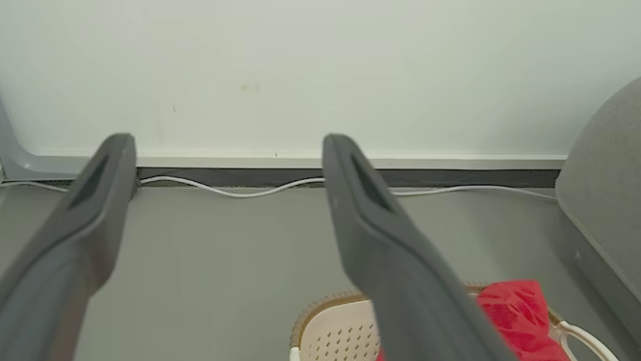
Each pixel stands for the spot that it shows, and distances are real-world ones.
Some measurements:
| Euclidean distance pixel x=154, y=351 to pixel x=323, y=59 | 45 cm |
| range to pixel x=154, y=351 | 55 cm |
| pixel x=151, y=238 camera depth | 68 cm |
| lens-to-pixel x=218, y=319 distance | 60 cm |
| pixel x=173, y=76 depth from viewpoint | 65 cm |
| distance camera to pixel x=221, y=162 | 75 cm |
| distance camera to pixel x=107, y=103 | 66 cm |
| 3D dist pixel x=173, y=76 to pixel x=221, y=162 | 17 cm |
